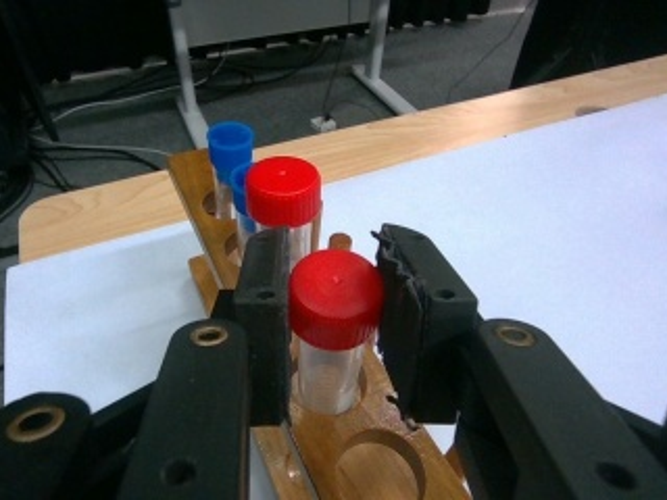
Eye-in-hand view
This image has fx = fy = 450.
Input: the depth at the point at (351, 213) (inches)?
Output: Maybe 12.6 inches.
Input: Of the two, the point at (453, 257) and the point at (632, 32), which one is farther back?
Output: The point at (632, 32) is more distant.
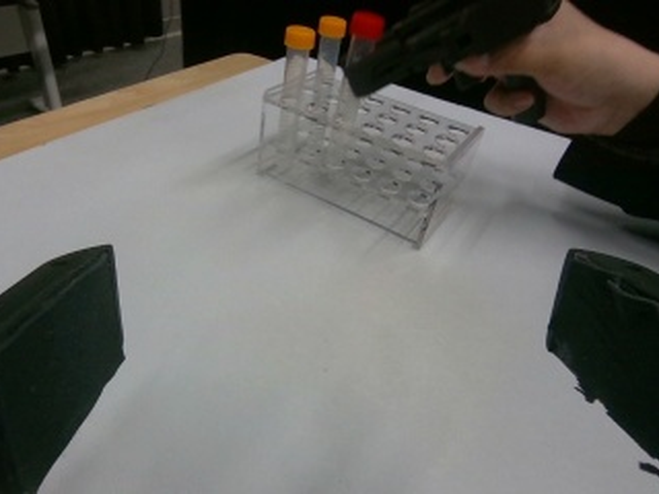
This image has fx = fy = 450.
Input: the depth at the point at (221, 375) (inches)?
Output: Maybe 9.0 inches.
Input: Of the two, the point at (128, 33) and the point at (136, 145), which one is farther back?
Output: The point at (128, 33) is more distant.
